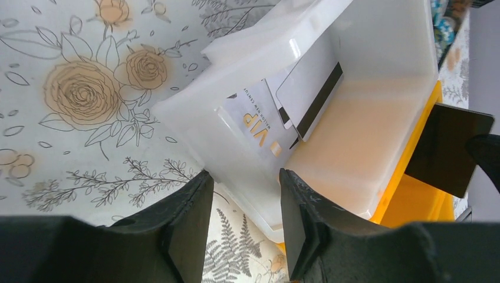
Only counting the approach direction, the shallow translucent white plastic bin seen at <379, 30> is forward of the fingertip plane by 11 centimeters.
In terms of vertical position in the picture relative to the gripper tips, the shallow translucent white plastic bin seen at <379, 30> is further up.
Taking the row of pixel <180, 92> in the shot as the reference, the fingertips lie below it.
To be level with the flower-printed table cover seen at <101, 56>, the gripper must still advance 6 centimeters.
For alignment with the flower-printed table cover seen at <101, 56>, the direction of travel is left.
